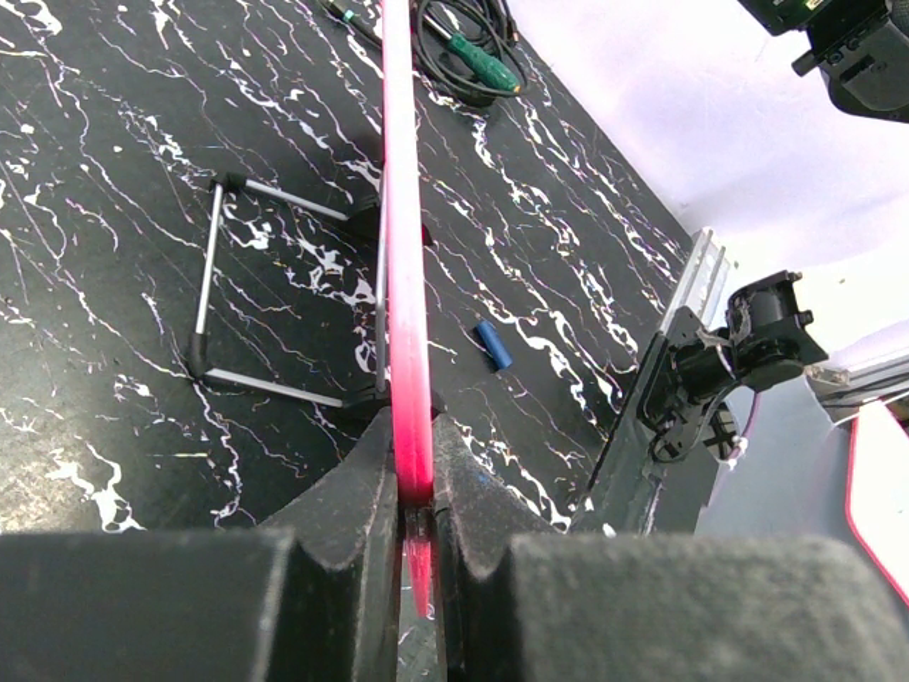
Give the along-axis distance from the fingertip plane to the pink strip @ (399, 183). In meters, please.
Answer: 0.009 m from the fingertips.
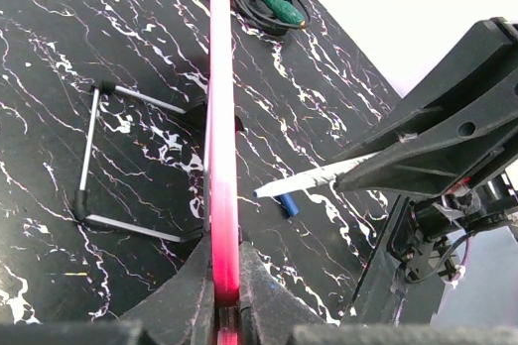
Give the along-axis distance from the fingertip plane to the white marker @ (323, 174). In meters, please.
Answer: 0.095 m from the fingertips.
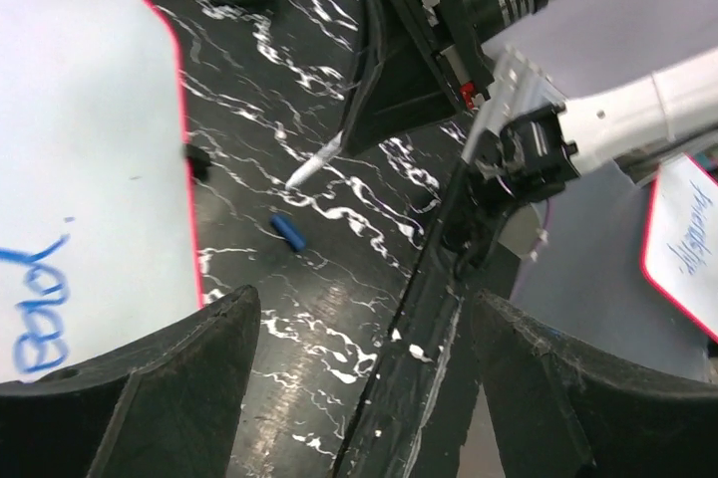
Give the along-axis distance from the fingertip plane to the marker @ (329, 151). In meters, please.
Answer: 0.156 m from the fingertips.
